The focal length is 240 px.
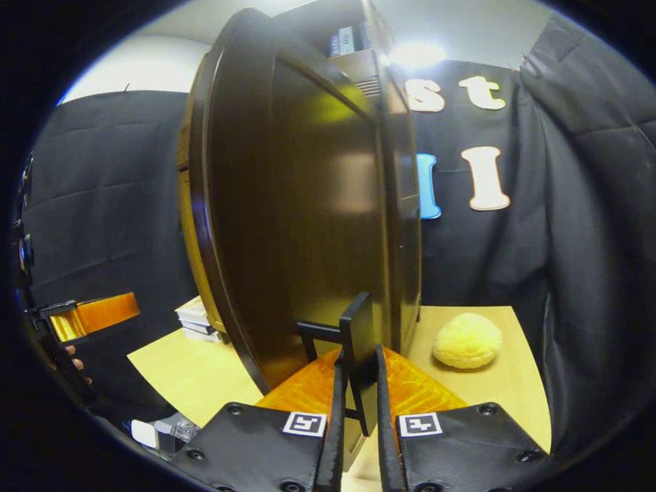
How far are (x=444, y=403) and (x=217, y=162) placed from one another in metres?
0.139

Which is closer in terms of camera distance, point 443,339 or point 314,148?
point 314,148

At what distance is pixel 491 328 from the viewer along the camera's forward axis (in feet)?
0.843

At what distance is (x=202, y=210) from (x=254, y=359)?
7.6 centimetres

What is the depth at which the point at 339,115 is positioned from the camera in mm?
148

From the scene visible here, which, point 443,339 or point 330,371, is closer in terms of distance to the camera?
point 330,371

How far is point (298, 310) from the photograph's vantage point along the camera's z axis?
0.393 feet

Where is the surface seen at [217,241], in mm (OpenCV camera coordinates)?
(-42, -2, 84)

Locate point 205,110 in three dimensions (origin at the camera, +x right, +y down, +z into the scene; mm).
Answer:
(-52, -61, 71)

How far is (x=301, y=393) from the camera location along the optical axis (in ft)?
0.275

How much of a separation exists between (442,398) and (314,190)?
134mm

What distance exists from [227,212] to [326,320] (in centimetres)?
9.4

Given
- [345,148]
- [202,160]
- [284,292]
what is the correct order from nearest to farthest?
[202,160], [284,292], [345,148]

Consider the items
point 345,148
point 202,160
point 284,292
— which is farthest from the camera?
point 345,148

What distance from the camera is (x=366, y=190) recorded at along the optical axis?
0.610 ft

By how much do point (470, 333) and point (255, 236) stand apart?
308mm

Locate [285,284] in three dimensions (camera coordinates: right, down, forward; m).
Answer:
(-0.021, 0.021, 0.114)

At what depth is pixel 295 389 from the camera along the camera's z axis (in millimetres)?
86

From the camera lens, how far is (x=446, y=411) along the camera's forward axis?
57mm

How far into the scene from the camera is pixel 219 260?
3.34 inches

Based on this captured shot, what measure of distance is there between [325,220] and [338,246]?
0.023 meters

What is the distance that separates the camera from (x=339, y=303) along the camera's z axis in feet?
0.495

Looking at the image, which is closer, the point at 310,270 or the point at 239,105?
the point at 239,105
